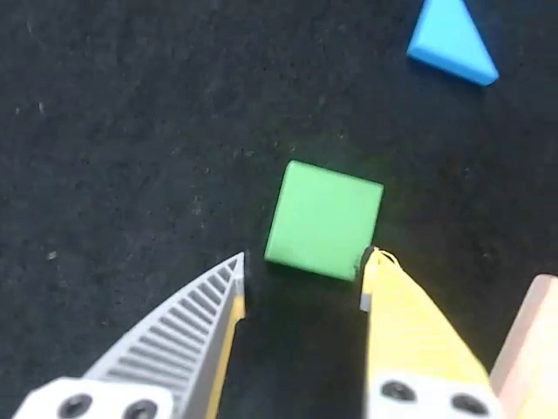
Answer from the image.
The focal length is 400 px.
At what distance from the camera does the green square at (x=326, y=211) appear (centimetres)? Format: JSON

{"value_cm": 13.9}

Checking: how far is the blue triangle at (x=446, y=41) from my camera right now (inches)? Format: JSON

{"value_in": 5.9}

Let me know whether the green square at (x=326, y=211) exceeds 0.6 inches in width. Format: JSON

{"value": true}

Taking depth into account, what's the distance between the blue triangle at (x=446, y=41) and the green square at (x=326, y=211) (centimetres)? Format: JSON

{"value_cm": 7.9}

